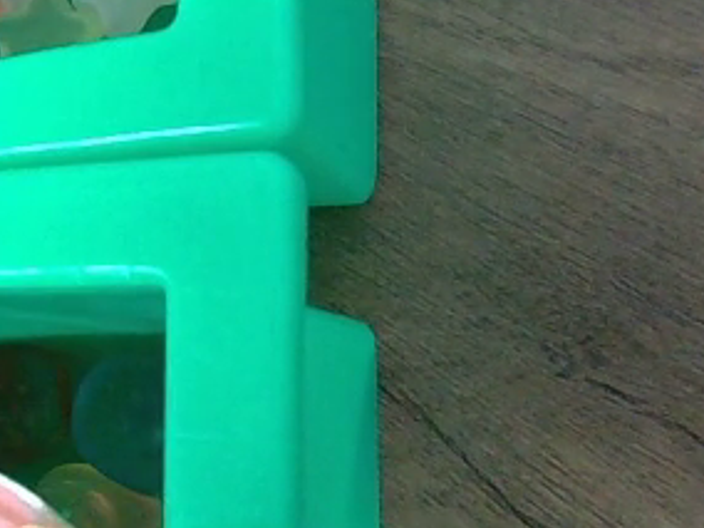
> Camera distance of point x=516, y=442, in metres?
That's 0.146 metres.
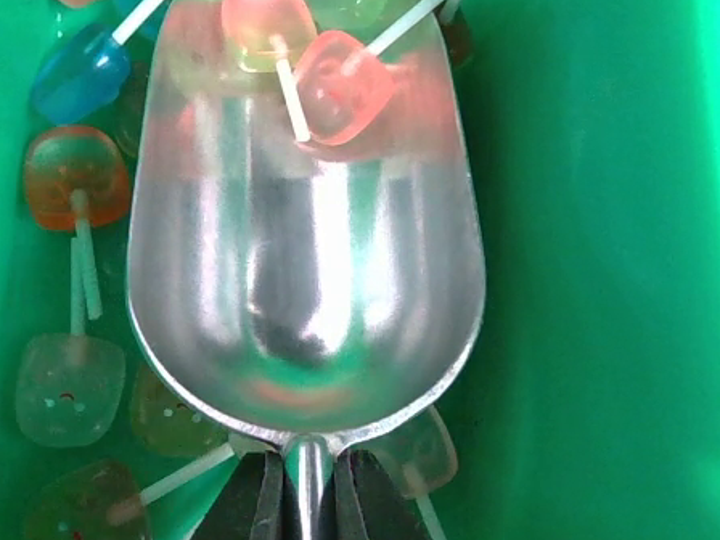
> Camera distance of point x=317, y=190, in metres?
That's 0.119 metres.
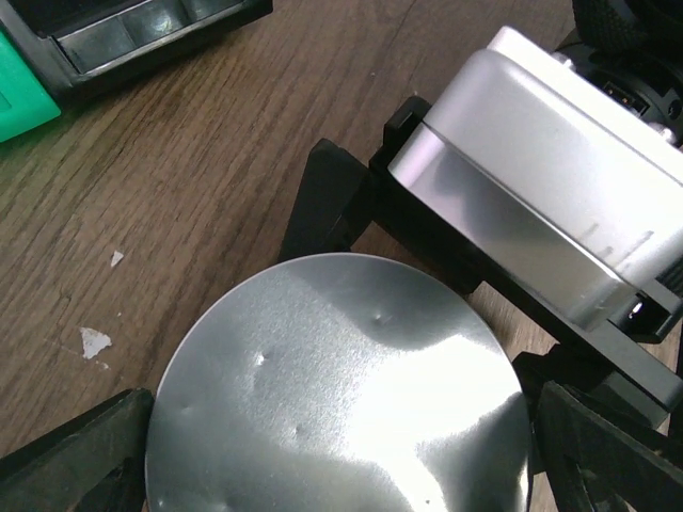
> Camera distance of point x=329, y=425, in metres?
That's 0.088 metres.
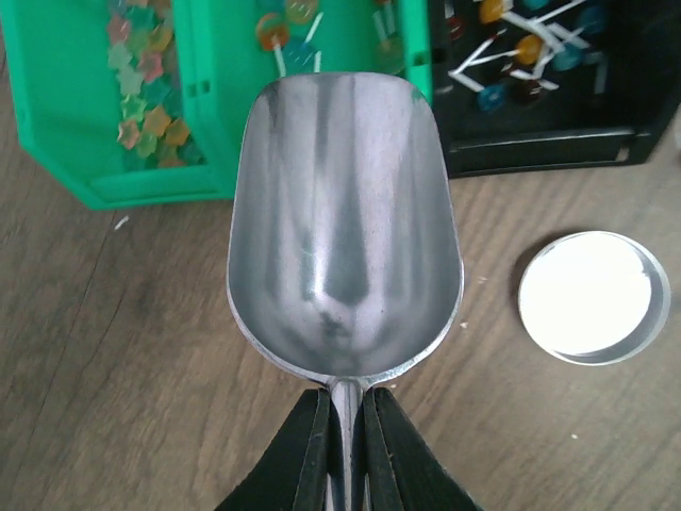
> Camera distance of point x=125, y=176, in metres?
That's 0.279 metres.
